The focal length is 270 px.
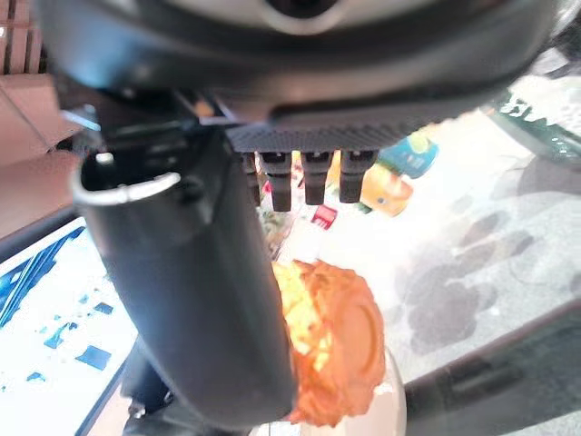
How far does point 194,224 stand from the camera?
46 millimetres

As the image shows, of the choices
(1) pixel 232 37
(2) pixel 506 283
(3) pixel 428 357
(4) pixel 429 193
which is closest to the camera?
(1) pixel 232 37

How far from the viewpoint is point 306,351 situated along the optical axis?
123 mm

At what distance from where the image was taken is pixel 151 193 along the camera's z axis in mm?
42

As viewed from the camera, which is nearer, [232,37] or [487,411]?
[232,37]

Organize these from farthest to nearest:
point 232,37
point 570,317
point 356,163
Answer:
1. point 570,317
2. point 356,163
3. point 232,37

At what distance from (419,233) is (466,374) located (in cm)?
20.1

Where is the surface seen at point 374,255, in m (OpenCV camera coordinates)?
(0.147, 0.052, 0.466)

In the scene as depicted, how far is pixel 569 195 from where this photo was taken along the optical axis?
228 mm

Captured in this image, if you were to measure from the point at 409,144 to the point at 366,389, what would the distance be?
385 mm

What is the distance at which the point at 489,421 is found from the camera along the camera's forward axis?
0.192m

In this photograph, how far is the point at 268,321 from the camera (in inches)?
2.69

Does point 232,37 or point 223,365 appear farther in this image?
point 223,365

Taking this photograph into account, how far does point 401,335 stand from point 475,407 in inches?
4.51

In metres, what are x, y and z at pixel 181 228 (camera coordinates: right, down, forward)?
(-0.018, 0.001, 0.045)

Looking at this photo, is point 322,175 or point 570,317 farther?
point 570,317

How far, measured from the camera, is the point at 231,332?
0.061 meters

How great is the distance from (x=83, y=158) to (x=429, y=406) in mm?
302

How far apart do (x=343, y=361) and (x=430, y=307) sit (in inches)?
8.94

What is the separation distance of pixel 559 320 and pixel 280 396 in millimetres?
218

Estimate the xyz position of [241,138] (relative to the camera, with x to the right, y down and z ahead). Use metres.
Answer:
(-0.010, -0.019, 0.060)

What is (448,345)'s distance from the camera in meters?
0.259

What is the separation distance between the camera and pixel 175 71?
0.041 meters
